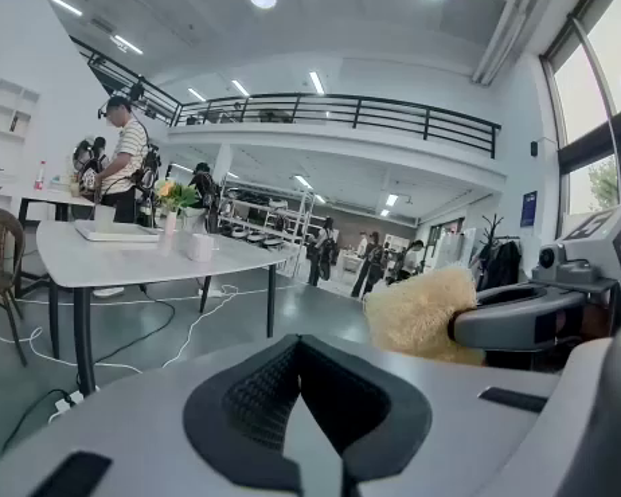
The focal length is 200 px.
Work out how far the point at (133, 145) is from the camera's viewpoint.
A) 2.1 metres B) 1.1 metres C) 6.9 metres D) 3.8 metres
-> B)
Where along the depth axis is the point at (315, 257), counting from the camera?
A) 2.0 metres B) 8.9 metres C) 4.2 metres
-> C)
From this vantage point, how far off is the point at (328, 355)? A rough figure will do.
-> 0.1 metres
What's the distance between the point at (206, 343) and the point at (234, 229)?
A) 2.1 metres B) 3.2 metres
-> B)
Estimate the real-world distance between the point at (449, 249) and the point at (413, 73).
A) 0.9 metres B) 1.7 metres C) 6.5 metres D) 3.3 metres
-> D)
